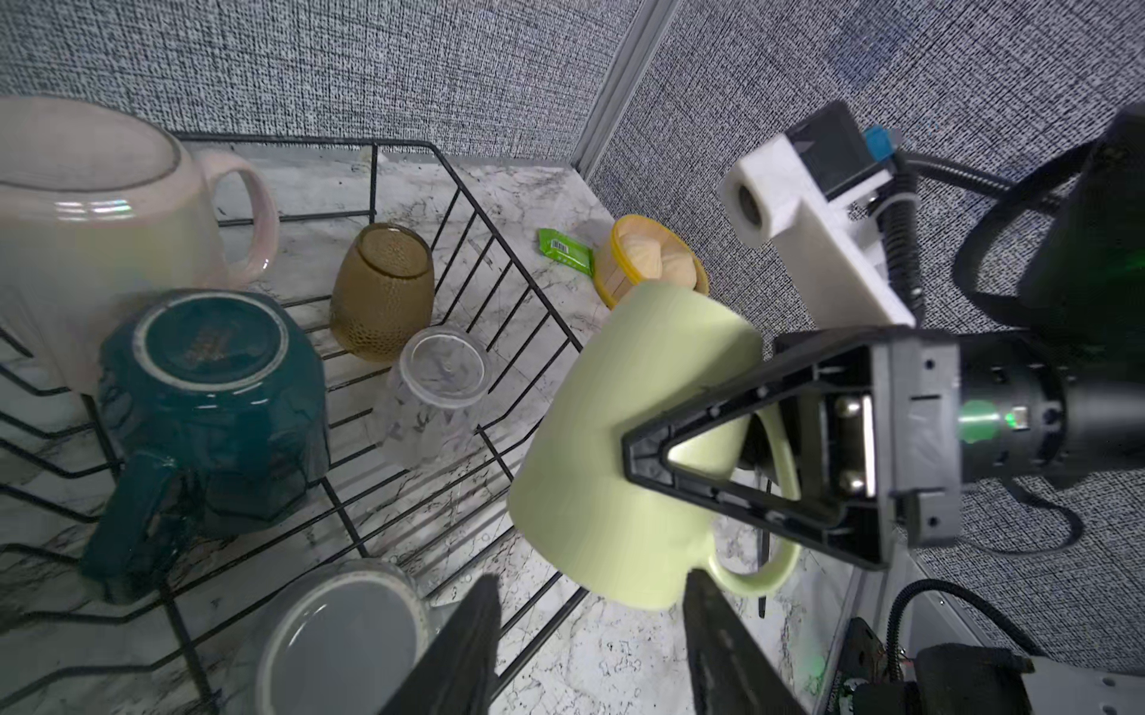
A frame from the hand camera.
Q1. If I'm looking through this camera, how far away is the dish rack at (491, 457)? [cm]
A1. approx. 33.3 cm

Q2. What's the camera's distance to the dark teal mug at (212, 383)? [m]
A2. approx. 0.150 m

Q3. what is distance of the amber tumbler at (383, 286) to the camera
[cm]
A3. approx. 26.7 cm

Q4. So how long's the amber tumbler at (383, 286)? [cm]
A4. approx. 9.8 cm

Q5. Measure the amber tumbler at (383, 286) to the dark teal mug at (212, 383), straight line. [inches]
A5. approx. 5.1 in

